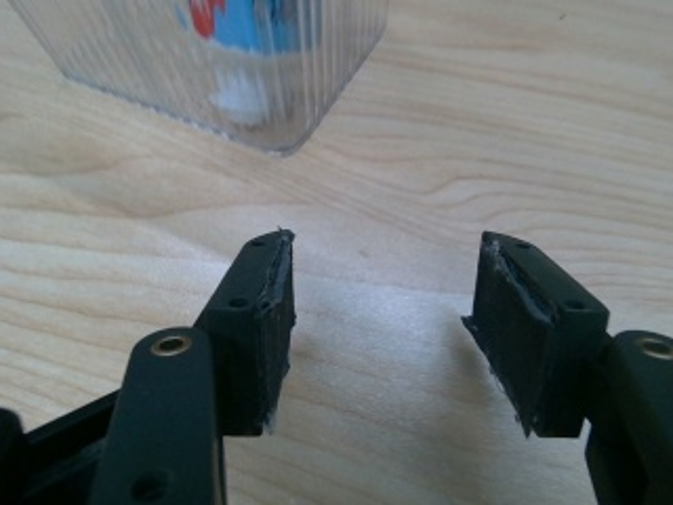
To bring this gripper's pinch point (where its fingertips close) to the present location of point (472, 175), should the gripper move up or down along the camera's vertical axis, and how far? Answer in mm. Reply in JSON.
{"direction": "up", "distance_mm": 30}

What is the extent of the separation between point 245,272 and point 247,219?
0.171 feet

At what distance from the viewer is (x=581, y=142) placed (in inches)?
5.64

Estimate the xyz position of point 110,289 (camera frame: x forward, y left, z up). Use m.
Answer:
(0.124, 0.061, -0.010)

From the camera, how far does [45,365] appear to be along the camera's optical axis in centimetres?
11.5

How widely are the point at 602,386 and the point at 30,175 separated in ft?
0.537

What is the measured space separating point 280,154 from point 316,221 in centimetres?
2.8

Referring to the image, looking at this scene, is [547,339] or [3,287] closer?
[547,339]

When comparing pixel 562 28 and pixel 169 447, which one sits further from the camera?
pixel 562 28

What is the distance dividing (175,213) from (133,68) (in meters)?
0.048

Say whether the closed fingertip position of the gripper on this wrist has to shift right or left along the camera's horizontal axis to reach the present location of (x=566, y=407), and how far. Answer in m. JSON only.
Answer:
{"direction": "right", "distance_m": 0.026}

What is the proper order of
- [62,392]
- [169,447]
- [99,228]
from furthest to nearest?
[99,228] > [62,392] > [169,447]

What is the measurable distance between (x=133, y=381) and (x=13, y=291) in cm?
8.9

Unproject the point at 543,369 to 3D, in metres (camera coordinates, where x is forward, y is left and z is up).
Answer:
(0.072, -0.033, -0.019)

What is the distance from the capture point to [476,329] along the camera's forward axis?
0.115m

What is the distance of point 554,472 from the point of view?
9.8 cm

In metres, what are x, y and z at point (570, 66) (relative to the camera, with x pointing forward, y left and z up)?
(0.160, -0.084, 0.067)

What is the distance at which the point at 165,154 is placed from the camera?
148mm

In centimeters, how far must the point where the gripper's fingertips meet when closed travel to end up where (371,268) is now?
1.2

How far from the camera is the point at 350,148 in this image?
145 millimetres

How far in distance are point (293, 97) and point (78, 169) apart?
0.241 ft

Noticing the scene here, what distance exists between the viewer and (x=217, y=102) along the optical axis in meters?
0.136

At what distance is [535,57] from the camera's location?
0.537 ft

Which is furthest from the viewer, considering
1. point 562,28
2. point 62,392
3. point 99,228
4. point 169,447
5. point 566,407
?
point 562,28

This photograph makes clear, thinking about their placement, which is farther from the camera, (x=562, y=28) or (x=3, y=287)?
(x=562, y=28)

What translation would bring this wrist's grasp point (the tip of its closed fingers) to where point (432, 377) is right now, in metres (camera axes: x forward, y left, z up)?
(-0.003, -0.011, -0.024)

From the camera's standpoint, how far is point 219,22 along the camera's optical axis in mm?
109
